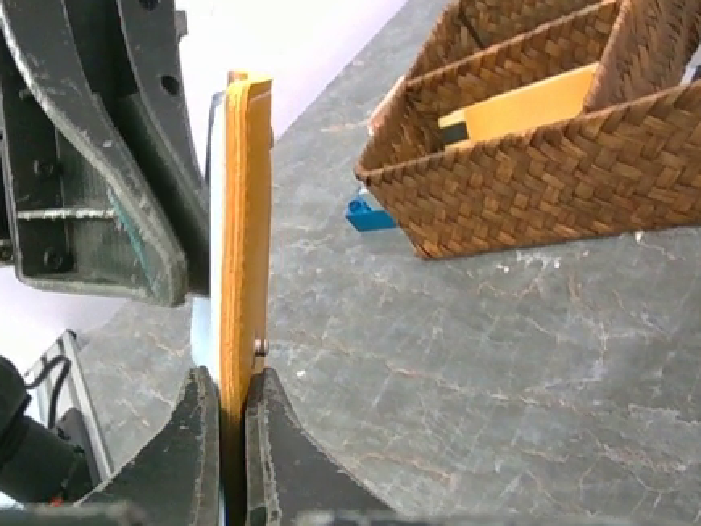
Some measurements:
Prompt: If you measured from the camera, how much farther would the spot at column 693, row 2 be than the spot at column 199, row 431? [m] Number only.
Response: 0.35

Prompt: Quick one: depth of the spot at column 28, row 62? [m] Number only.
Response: 0.20

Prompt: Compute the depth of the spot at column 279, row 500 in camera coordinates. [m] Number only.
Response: 0.08

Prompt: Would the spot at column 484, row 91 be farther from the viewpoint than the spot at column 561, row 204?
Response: yes

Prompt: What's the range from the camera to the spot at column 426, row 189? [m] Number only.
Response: 0.42

